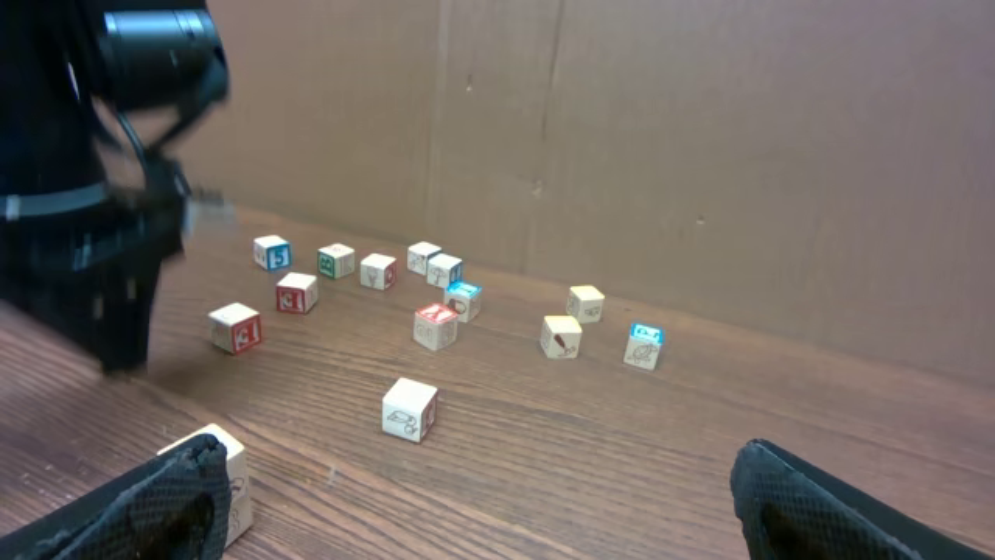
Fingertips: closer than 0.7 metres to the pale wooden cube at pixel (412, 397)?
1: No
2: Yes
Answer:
2
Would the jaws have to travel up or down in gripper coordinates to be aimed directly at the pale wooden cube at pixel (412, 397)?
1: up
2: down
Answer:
2
